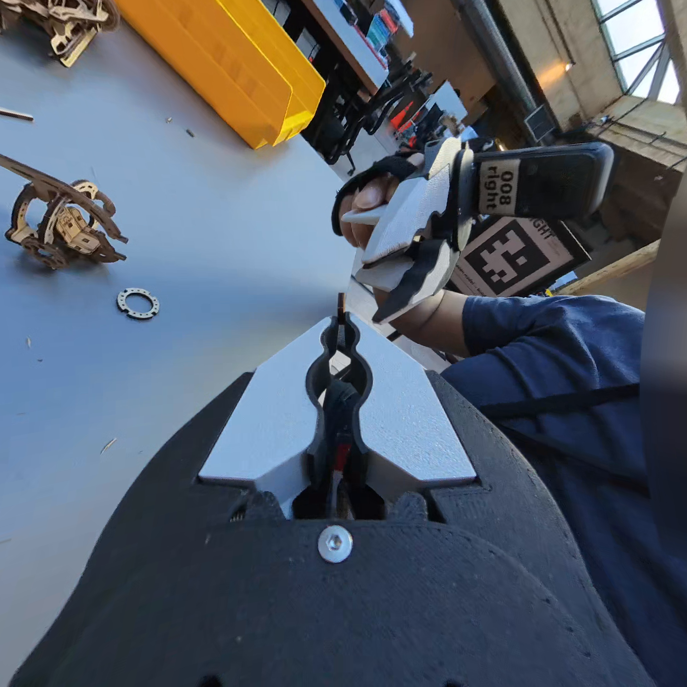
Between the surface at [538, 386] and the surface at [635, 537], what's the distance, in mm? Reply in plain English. 136 millimetres or so.
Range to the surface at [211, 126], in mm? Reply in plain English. The camera is 387 millimetres from the surface at [211, 126].
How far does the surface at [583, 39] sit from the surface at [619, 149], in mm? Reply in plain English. Just about 1928 millimetres.
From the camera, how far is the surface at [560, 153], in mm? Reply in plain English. It's roughly 186 millimetres from the lens.
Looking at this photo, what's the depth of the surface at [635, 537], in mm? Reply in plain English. Maybe 212 millimetres.
